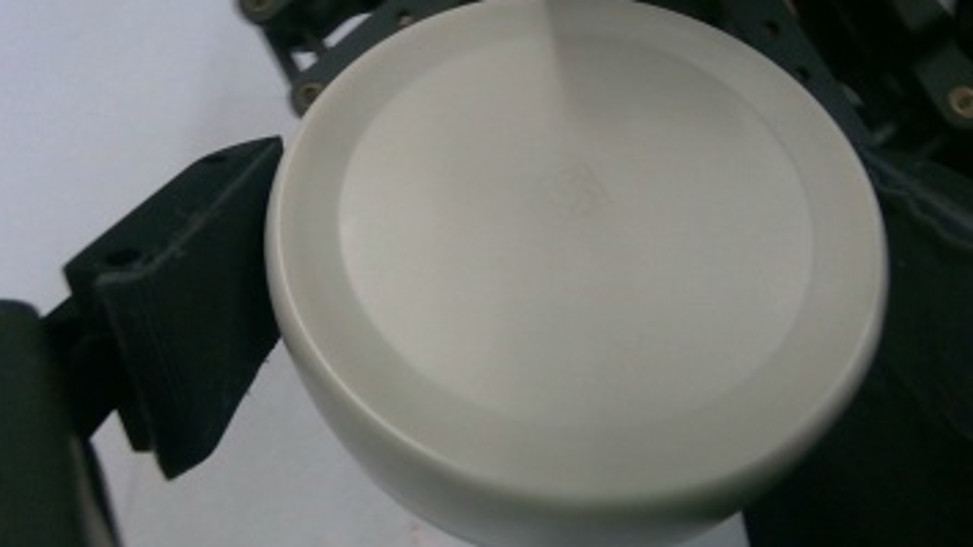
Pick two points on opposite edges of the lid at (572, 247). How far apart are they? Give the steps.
True size ≈ 7.5 cm
Endpoints: (267, 247), (883, 247)
Size in the image = 883 - 267 = 616 px
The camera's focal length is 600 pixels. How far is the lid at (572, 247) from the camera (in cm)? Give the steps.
Distance = focal length × true size / size in the image = 600 × 7.5 / 616 = 7.3 cm
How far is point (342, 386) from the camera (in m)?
0.063
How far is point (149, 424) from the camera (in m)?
0.068
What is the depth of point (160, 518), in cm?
19.3
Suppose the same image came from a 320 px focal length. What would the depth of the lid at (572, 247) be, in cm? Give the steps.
Distance = focal length × true size / size in the image = 320 × 7.5 / 616 = 3.9 cm
